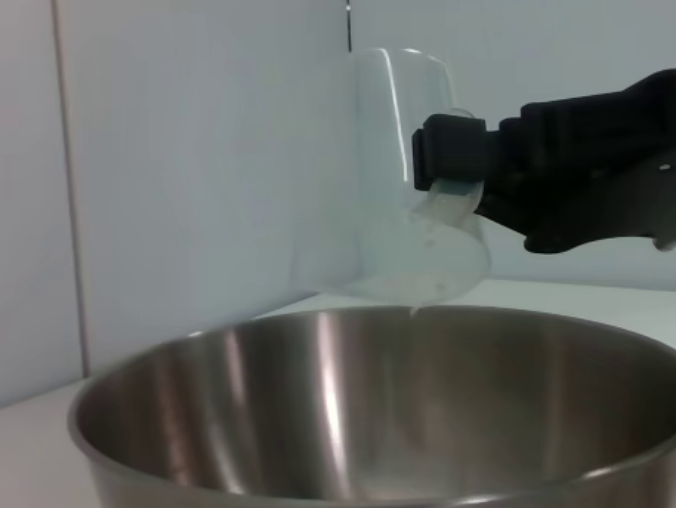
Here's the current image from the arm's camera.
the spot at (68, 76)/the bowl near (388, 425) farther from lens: The spot at (68, 76)
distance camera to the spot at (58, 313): 63.9 centimeters
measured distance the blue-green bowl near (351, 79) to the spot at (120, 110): Not in view
